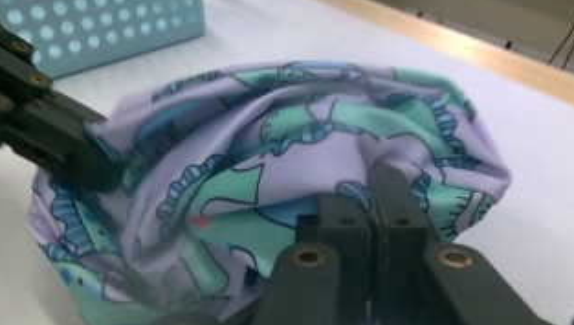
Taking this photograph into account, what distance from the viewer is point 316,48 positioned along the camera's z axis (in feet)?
1.259

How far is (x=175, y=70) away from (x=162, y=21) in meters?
0.055

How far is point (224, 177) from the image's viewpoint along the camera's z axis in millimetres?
102

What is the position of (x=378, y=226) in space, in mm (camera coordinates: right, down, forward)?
(19, 13, 80)

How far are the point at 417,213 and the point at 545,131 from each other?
0.263m

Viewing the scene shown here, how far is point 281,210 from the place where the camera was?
0.319ft

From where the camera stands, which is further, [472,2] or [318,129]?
[472,2]

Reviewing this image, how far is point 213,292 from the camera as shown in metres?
0.111

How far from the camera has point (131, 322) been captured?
133 mm

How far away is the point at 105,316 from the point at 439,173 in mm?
115

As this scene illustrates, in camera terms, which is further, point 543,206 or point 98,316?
point 543,206

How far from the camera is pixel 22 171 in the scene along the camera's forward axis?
0.262 metres

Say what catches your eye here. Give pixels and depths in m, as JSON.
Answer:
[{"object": "cloth", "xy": [287, 158], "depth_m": 0.098}]

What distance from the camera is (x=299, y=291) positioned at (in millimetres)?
61

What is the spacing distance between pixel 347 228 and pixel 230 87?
0.212 feet

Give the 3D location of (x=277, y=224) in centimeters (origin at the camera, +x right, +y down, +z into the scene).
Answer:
(-0.2, 1.5, 9.7)

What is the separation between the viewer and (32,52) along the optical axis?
186 mm

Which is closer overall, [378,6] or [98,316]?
[98,316]
